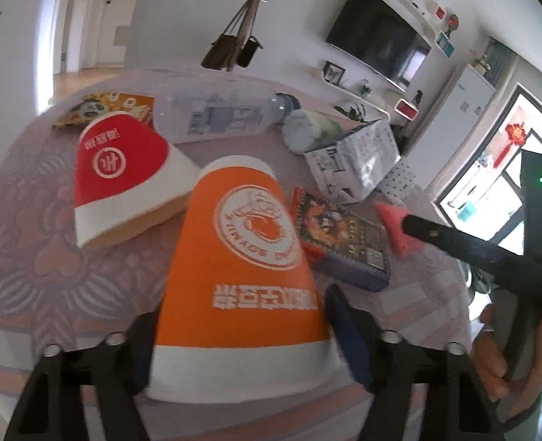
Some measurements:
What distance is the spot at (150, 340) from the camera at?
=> 0.068 m
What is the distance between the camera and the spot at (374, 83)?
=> 1.836 m
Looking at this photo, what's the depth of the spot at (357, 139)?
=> 0.206 m
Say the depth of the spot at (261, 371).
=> 0.069 m
